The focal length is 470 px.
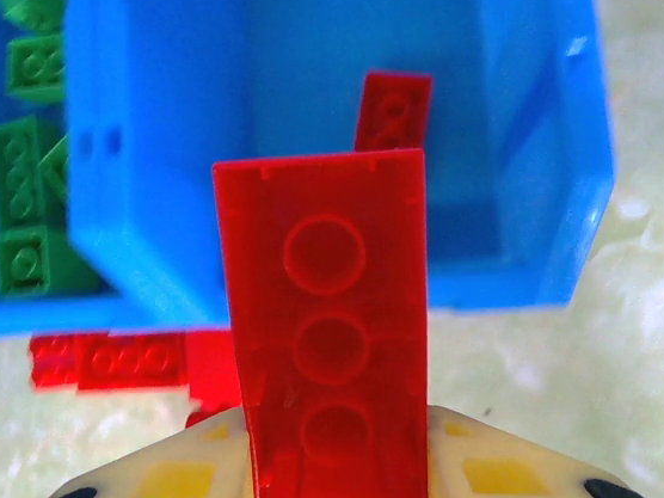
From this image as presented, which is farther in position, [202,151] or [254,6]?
[254,6]

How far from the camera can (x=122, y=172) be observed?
14.9 cm

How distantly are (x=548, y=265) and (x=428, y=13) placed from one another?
0.501 feet

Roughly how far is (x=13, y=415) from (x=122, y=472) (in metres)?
0.282

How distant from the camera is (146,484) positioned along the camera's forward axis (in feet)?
0.211

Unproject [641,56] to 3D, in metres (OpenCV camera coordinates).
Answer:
(0.149, -0.093, 0.222)

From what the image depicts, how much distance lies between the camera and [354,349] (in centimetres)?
7.5

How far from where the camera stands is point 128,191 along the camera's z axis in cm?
14.8

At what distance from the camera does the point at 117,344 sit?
247mm

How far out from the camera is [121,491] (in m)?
0.062

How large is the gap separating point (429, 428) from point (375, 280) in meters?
0.028

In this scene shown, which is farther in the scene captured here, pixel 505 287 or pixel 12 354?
pixel 12 354

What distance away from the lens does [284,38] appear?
257 mm

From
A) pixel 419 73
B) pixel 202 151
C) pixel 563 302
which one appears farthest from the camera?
pixel 419 73

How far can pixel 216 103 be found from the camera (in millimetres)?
212

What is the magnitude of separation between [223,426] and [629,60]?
24.8cm

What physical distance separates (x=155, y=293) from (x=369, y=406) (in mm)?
128

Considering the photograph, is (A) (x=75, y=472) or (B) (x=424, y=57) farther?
(A) (x=75, y=472)

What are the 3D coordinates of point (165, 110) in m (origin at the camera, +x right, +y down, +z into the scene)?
(-0.061, -0.051, 0.171)

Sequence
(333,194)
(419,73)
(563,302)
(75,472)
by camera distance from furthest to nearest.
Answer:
(75,472), (419,73), (563,302), (333,194)

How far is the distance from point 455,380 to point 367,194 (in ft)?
0.609

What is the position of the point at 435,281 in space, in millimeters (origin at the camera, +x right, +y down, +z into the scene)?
(40, 13, 181)

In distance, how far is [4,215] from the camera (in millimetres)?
257
